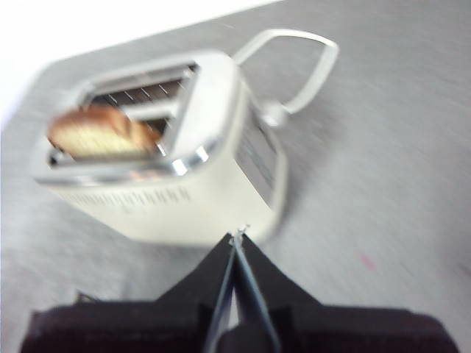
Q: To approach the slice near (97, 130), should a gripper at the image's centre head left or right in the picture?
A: left
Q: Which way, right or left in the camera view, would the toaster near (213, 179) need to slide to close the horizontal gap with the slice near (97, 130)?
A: left
